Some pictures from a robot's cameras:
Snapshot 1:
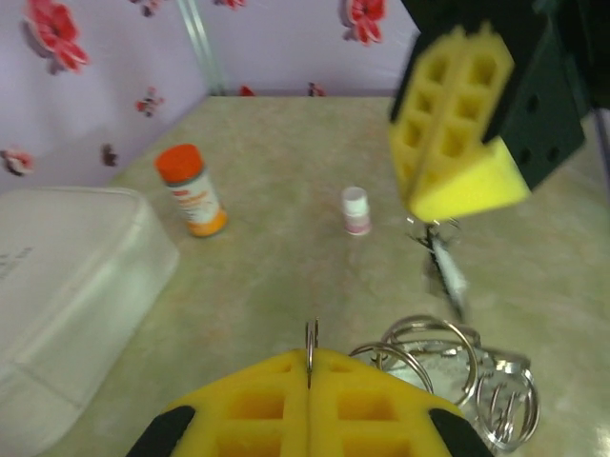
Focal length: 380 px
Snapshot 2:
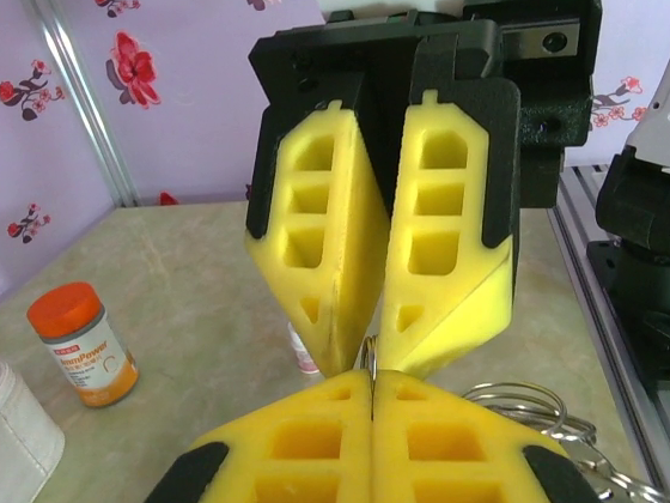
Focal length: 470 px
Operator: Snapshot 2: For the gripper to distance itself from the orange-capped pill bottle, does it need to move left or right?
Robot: right
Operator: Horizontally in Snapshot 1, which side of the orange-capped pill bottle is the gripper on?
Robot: right
